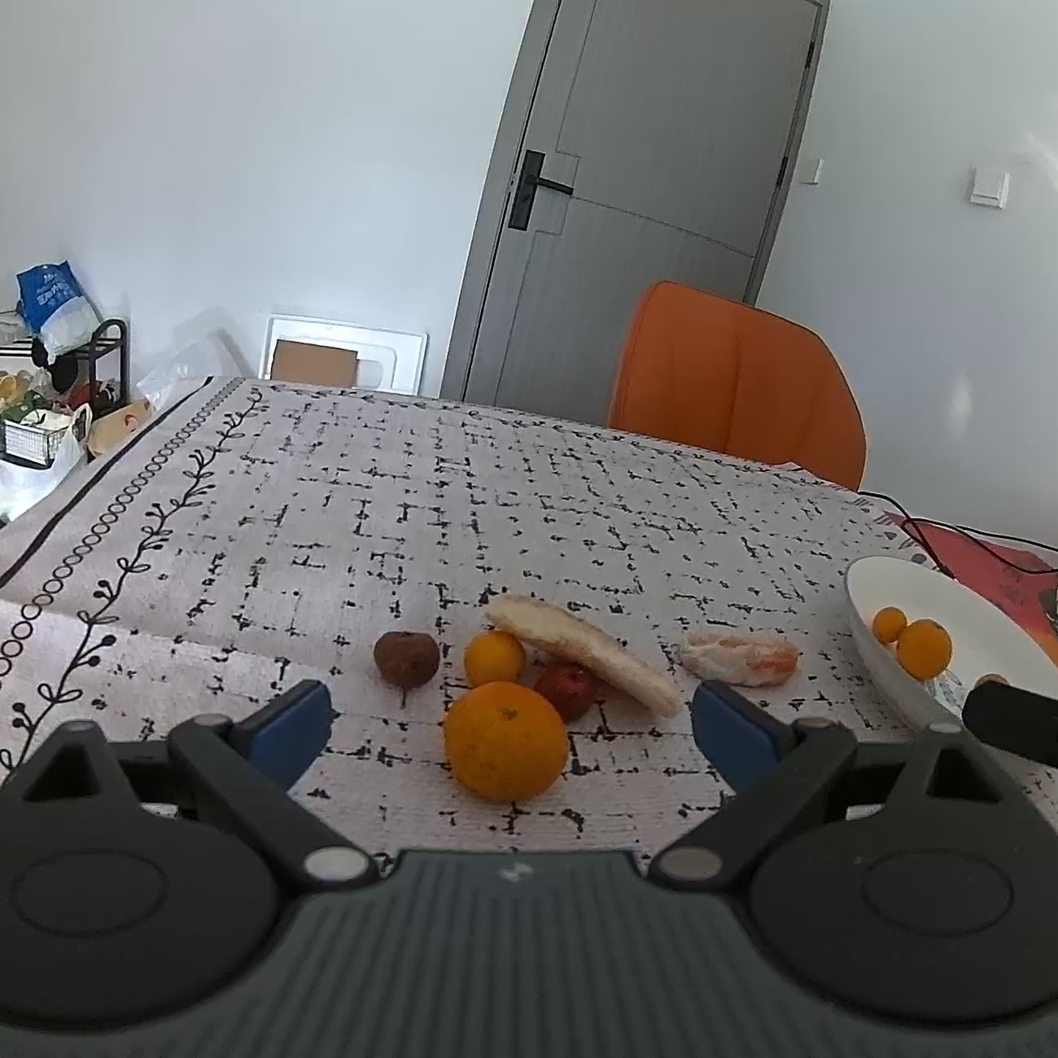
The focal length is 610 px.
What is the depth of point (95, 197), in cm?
125.1
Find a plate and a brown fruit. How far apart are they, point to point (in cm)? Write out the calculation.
Plate: at (989, 640), depth ≈ 34.1 cm
Brown fruit: at (405, 655), depth ≈ 22.7 cm
Difference across the image ≈ 39.1 cm
Depth difference = 34.1 − 22.7 = 11.4 cm
Straight-line distance = √(difference across the image² + depth difference²) = √(39.1² + 11.4²) = 40.7 cm
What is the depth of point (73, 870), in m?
0.05
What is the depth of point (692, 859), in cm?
6.0
